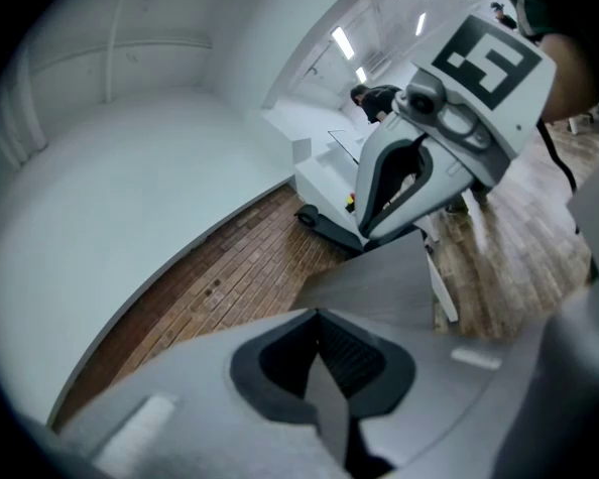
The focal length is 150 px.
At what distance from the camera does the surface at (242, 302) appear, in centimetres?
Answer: I'd estimate 82.7cm.
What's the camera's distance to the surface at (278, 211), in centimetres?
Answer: Estimated at 125.1cm.
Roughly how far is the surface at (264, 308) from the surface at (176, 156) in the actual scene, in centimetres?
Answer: Roughly 113.7cm in a straight line.
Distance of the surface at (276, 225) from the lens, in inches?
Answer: Depth: 46.5in.
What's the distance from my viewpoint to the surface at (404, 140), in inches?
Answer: Somewhere near 3.7in.
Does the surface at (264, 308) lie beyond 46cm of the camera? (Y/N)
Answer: Y.
